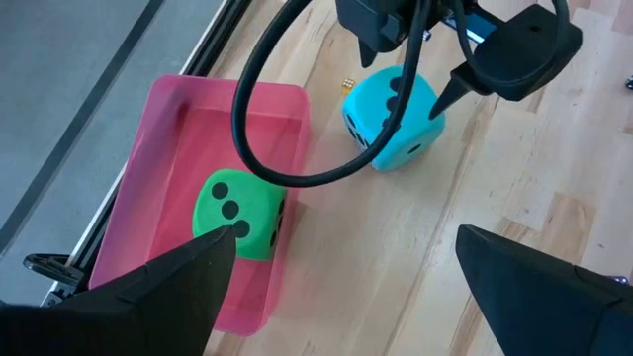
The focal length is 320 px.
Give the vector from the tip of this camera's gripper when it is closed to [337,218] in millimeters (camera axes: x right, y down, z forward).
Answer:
(11, 24, 260)

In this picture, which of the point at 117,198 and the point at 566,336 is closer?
the point at 566,336

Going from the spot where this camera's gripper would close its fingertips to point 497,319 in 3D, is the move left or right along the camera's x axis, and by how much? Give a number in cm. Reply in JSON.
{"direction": "right", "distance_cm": 3.8}

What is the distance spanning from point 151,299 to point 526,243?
0.374m

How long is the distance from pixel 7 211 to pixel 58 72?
28.12 inches

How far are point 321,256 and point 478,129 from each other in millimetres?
234

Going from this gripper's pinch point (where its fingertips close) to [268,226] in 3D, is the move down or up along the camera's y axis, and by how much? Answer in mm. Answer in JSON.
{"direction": "down", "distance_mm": 24}

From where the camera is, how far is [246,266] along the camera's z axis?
14.54 inches

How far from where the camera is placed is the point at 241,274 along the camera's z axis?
36.8 centimetres

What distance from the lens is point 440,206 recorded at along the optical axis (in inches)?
14.07

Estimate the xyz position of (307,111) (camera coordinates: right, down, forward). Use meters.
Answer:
(-0.013, -0.074, 0.339)

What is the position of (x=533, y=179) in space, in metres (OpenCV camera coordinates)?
(0.237, -0.002, 0.351)

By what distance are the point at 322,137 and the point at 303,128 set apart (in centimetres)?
5.9

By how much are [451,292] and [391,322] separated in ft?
0.233

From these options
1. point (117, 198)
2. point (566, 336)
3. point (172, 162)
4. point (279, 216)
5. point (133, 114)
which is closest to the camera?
point (566, 336)

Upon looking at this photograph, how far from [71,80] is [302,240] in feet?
5.961

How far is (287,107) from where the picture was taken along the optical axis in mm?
389

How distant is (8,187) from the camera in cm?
148.3

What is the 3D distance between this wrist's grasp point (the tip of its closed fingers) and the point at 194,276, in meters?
0.051

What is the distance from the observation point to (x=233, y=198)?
30.4 centimetres

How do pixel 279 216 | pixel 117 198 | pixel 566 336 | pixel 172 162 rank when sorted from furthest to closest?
1. pixel 172 162
2. pixel 117 198
3. pixel 279 216
4. pixel 566 336

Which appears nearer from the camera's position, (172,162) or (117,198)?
(117,198)

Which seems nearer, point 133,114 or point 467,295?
point 467,295

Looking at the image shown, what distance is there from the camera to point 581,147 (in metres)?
0.352

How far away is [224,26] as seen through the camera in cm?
44.3

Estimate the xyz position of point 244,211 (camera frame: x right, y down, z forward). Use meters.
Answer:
(-0.069, 0.028, 0.300)

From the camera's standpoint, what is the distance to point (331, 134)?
0.395 meters
